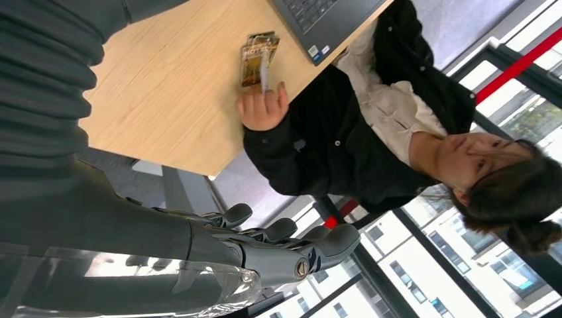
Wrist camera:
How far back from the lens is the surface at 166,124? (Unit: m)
Estimated at 0.512 m.
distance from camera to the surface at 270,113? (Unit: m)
I'd say 0.539 m.
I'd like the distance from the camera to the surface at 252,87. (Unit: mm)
It's 548 mm away.
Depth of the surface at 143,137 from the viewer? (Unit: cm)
Depth: 50.5 cm.
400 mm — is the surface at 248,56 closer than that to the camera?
nope
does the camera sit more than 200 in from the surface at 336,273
nope
